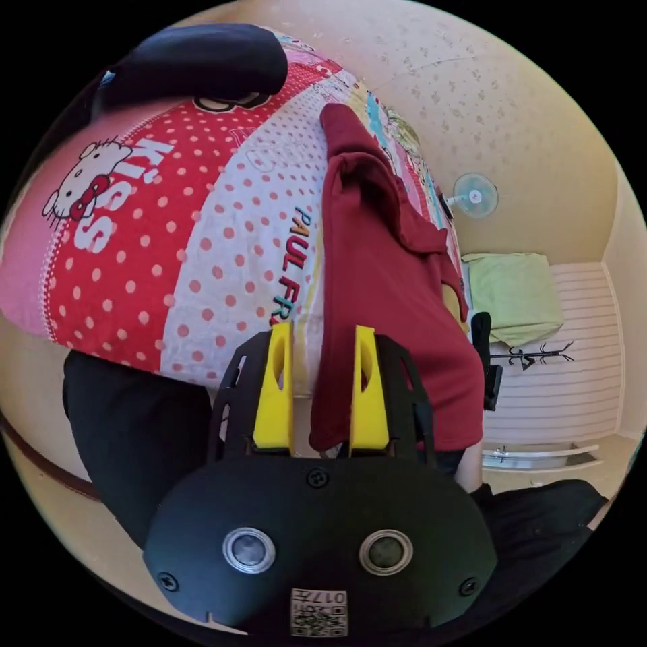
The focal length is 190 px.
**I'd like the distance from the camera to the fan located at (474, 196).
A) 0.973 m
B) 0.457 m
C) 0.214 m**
A

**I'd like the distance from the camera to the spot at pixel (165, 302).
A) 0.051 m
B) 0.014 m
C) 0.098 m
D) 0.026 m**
C

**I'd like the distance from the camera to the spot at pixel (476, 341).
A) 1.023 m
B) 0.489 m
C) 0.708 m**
C

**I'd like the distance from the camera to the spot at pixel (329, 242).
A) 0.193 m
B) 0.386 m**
A

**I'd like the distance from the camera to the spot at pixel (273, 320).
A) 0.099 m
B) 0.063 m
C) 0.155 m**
C

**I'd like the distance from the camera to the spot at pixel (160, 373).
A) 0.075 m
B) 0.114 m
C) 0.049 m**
B

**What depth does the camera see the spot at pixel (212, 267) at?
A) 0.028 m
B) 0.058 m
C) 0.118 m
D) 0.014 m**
C

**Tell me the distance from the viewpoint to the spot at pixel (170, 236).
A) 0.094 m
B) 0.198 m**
A

